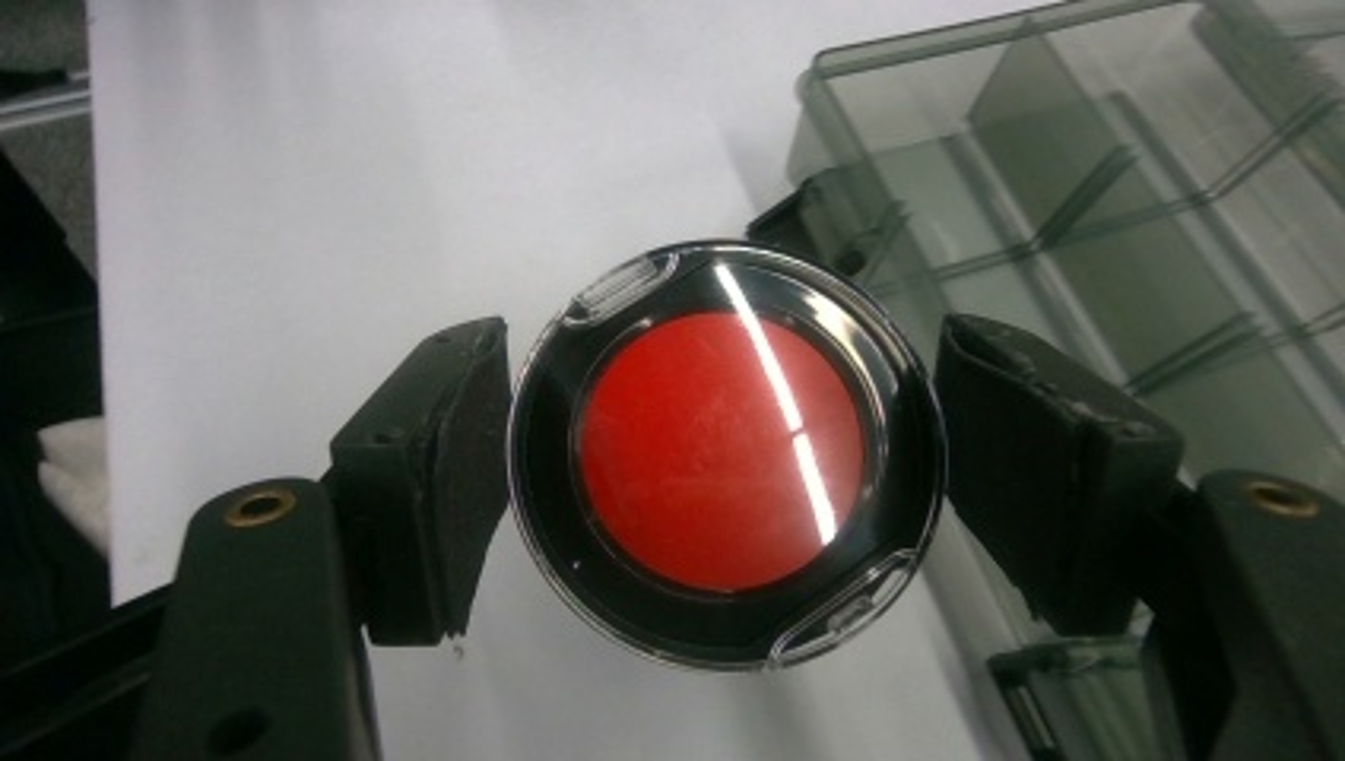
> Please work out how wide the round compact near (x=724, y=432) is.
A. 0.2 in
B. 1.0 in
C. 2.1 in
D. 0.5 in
C. 2.1 in
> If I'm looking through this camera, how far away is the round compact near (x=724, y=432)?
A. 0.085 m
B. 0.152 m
A. 0.085 m
